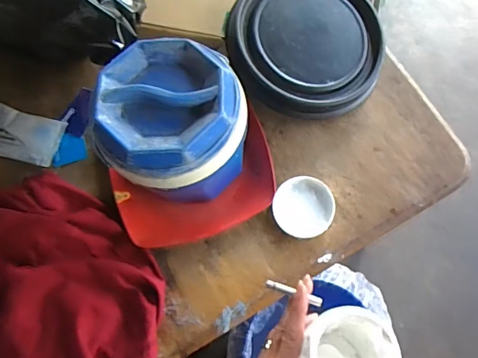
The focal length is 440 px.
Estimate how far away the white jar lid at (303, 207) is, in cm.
67.4
